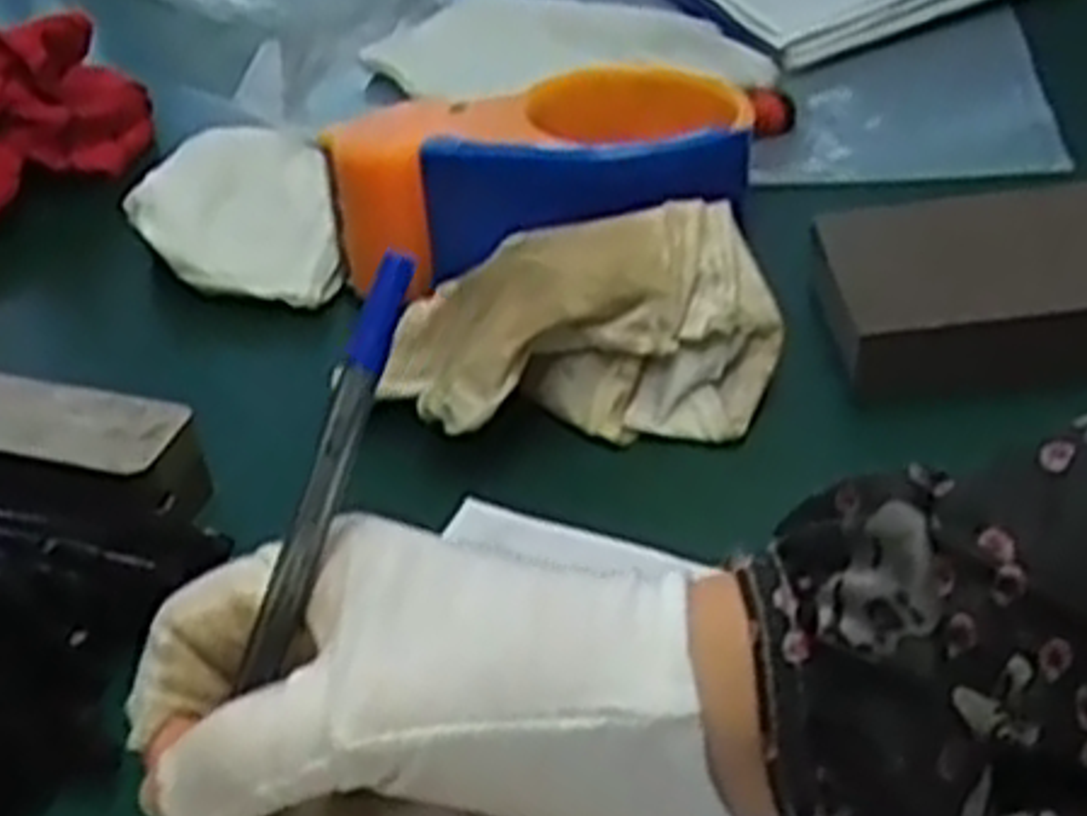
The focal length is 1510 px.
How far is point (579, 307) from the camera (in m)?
0.420
